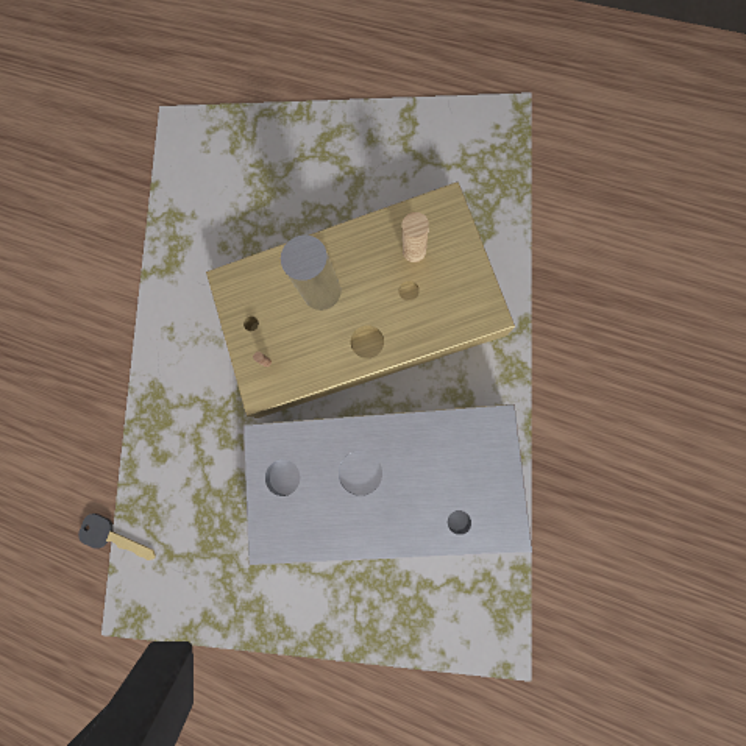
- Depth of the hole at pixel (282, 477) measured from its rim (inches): 0.4
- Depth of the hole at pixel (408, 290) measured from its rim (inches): 0.2
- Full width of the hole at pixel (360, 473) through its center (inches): 1.0
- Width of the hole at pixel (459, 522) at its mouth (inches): 0.5
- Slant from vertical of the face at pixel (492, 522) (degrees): 90
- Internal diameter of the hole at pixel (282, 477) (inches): 0.8
